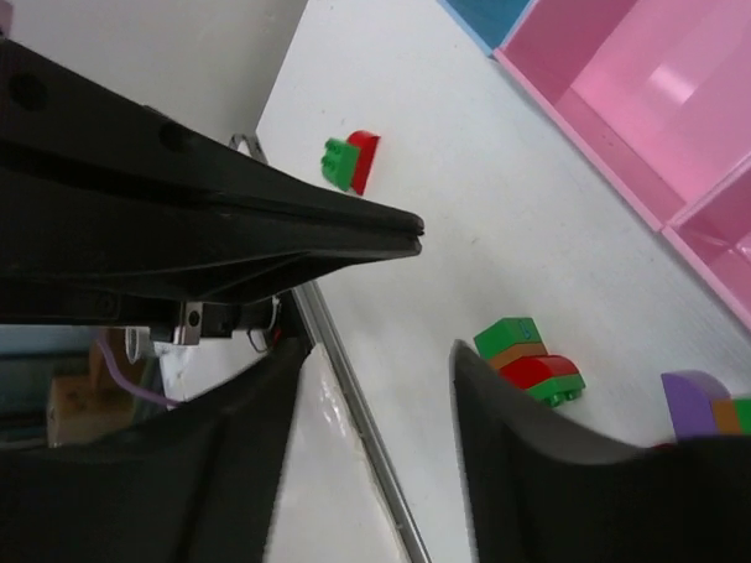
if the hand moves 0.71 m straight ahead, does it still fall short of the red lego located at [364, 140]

no

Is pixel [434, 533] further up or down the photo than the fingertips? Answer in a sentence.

In the photo, pixel [434, 533] appears further down.

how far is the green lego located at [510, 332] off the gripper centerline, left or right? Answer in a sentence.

The lateral offset of the green lego located at [510, 332] from the gripper fingertips is 0.08 m to the right.

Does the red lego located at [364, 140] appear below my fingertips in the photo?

No.

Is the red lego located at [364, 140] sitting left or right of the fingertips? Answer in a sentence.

The lateral correction needed for the red lego located at [364, 140] is to the left.

